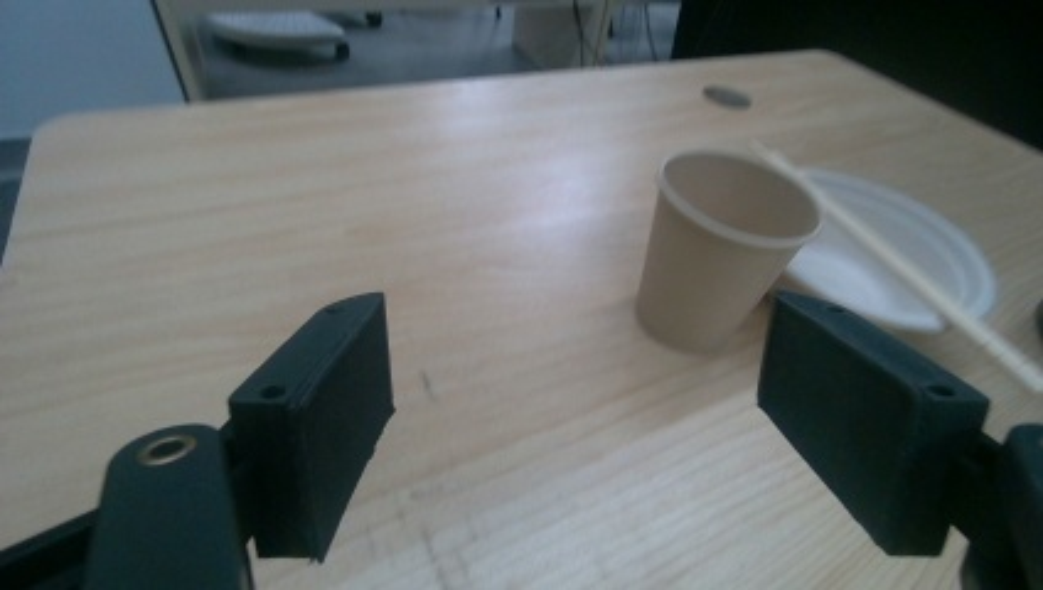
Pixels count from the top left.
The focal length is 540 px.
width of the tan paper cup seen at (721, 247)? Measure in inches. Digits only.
2.5
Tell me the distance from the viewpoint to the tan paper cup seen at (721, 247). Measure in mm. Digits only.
215
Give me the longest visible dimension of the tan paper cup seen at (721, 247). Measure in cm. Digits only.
9.8
